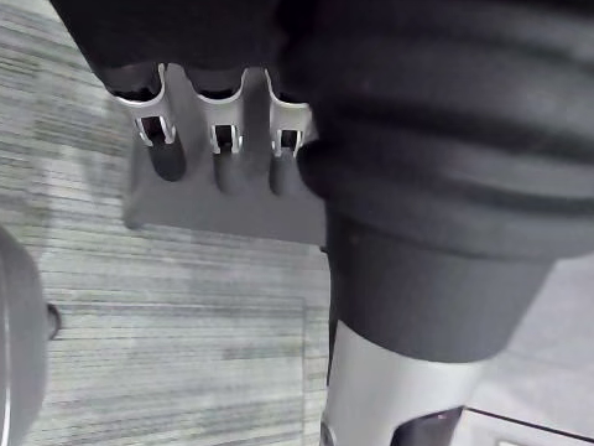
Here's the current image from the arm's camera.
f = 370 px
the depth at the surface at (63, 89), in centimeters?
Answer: 56.0 cm
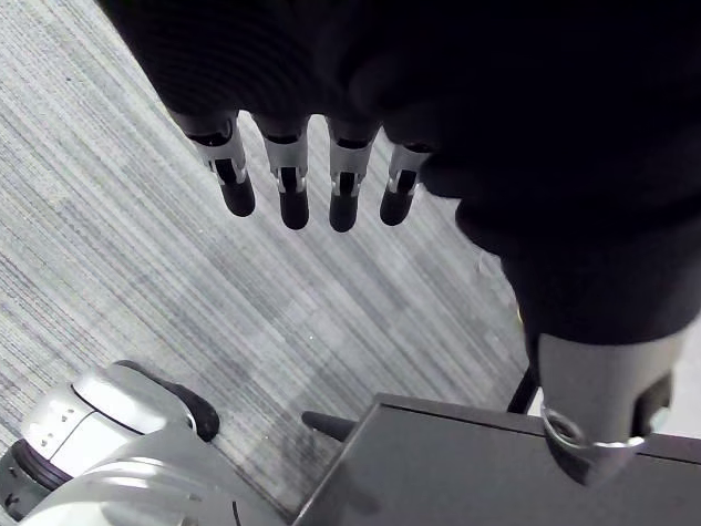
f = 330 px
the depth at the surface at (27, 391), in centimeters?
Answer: 45.9 cm
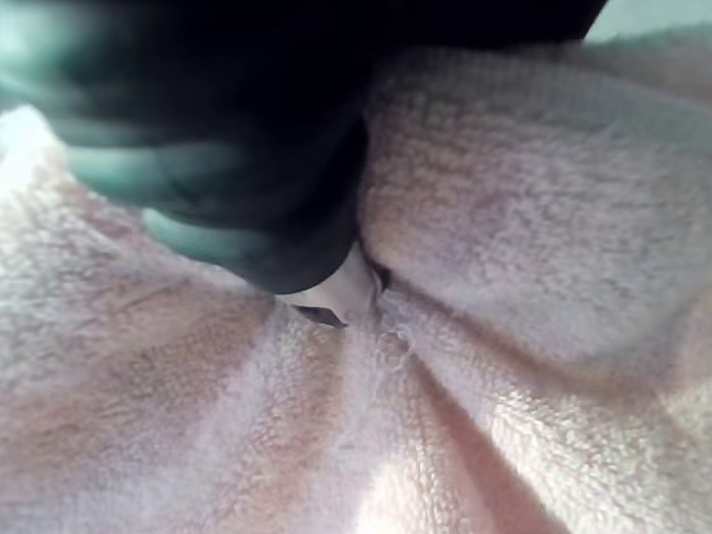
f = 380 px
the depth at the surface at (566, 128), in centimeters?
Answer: 7.1 cm
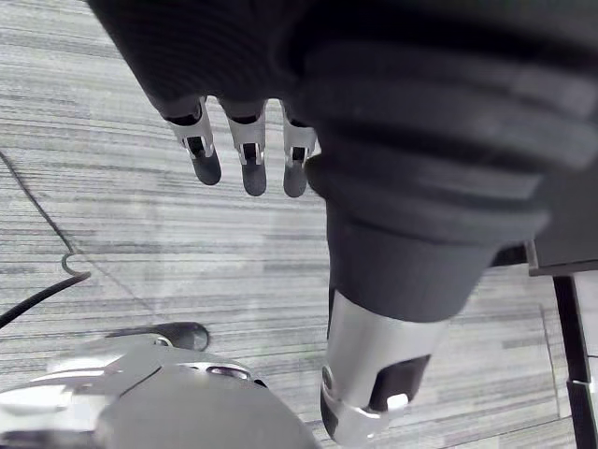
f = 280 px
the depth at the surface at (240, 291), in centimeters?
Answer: 60.5 cm
